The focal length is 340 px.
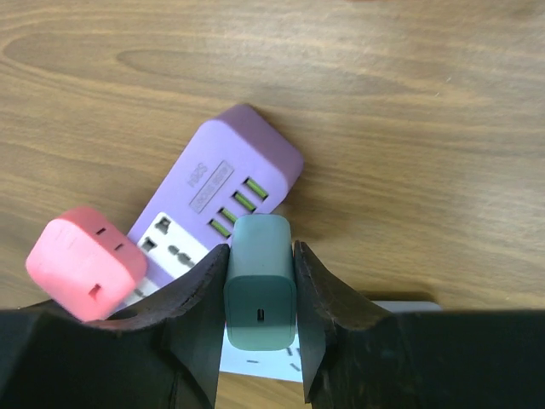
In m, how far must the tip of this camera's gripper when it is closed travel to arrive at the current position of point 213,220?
0.031

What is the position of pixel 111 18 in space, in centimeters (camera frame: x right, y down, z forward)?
(-8.7, -10.2, 17.9)

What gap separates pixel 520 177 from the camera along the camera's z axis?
5.42 inches

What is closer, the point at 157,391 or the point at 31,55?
the point at 157,391

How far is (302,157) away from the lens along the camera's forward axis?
16.8 centimetres

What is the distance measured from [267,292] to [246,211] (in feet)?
0.146

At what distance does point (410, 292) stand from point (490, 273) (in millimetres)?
38

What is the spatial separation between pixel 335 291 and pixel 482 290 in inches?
4.45

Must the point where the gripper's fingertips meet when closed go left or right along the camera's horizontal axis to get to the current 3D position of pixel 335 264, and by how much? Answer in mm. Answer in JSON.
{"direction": "right", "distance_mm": 39}

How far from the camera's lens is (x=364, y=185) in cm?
16.4

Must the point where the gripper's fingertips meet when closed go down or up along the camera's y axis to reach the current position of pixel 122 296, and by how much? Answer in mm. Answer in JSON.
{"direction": "down", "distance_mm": 32}

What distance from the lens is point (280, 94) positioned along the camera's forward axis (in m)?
0.161

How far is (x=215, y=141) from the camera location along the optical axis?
0.145 metres

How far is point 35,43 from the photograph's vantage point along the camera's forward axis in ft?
0.675

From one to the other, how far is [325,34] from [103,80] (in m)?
0.134

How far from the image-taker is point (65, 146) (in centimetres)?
23.1

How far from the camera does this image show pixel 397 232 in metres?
0.167

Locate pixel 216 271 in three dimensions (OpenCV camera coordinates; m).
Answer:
(-0.020, 0.022, 0.115)

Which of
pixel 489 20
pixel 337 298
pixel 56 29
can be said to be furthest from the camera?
pixel 56 29

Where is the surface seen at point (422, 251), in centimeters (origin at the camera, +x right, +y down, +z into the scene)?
(7.4, 2.2, 16.6)

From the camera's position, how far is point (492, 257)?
154 mm

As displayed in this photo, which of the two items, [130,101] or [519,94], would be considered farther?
[130,101]

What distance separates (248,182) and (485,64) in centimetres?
10.5

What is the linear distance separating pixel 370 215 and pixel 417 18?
87 mm

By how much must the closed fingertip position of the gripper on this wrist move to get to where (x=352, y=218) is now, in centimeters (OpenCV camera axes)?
(4.5, -1.3, 2.4)

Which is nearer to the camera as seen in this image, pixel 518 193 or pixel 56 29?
pixel 518 193

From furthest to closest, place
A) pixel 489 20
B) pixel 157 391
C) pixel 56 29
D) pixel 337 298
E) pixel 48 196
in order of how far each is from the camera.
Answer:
pixel 48 196 → pixel 56 29 → pixel 489 20 → pixel 337 298 → pixel 157 391
